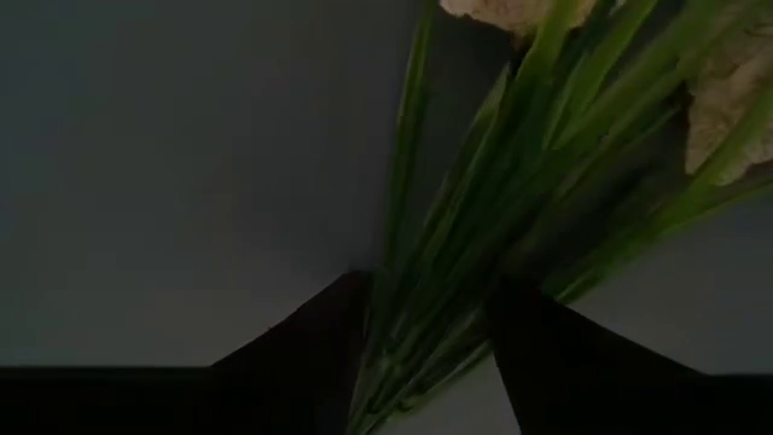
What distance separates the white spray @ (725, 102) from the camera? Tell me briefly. 8.1 cm or so.
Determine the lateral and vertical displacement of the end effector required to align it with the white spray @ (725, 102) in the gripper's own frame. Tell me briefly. Shift 6.0 cm right and 5.0 cm up.
